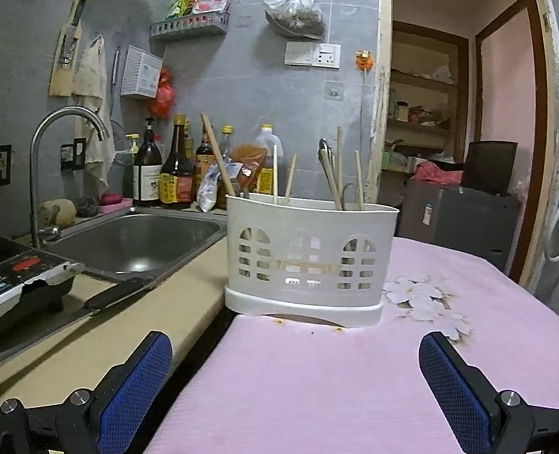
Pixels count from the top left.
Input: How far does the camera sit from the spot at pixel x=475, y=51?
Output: 153.4 cm
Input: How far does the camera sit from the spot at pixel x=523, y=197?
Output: 105.1 cm
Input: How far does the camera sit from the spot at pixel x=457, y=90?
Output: 173.8 cm
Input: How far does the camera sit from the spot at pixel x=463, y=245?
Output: 117.8 cm
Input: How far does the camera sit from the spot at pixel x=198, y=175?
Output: 89.1 cm
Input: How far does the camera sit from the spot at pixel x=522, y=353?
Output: 23.1 cm
